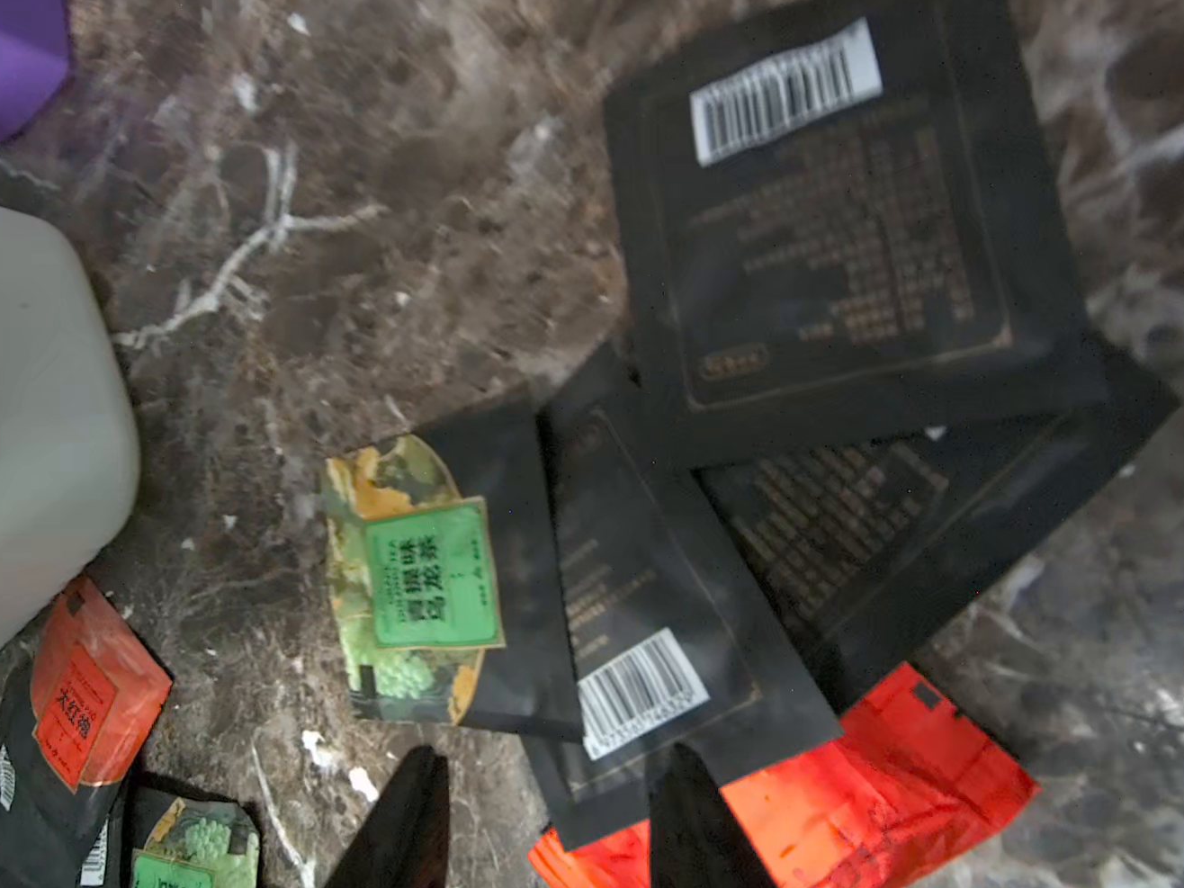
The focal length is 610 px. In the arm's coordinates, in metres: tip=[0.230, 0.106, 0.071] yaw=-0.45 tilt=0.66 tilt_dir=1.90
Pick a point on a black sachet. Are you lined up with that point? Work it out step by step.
Black sachet: pixel (650, 710)
Going straight down, the gripper lands at: (652, 650)
Error right in the picture ≈ 0.000 m
Error up in the picture ≈ -0.013 m
Picture right, in the arm's axes = (cos(yaw), sin(yaw)) = (cos(-0.45), sin(-0.45)) = (0.900, -0.435)
Picture up, in the arm's axes = (-sin(yaw), cos(yaw)) = (0.435, 0.900)
Move = error right × picture right + error up × picture up = 0.000 × (0.900, -0.435) + (-0.013) × (0.435, 0.900) = (-0.006, -0.012) m
Goal = tip + move = (0.230, 0.106) + (-0.006, -0.012) = (0.224, 0.094) m
Length of the move = √((-0.006)² + (-0.012)²) = 0.013 m
Lined up (within 0.02 m)? 0.013 < 0.02, so yes
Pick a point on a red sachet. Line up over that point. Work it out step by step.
Red sachet: pixel (875, 809)
Going straight down, the gripper lands at: (652, 650)
Error right in the picture ≈ 0.046 m
Error up in the picture ≈ -0.021 m
Picture right, in the arm's axes = (cos(yaw), sin(yaw)) = (cos(-0.45), sin(-0.45)) = (0.900, -0.435)
Picture up, in the arm's axes = (-sin(yaw), cos(yaw)) = (0.435, 0.900)
Move = error right × picture right + error up × picture up = 0.046 × (0.900, -0.435) + (-0.021) × (0.435, 0.900) = (0.032, -0.039) m
Goal = tip + move = (0.230, 0.106) + (0.032, -0.039) = (0.262, 0.067) m
Length of the move = √(0.032² + (-0.039)²) = 0.050 m
Lined up before moving (within 0.02 m)? 0.050 ≥ 0.02, so no
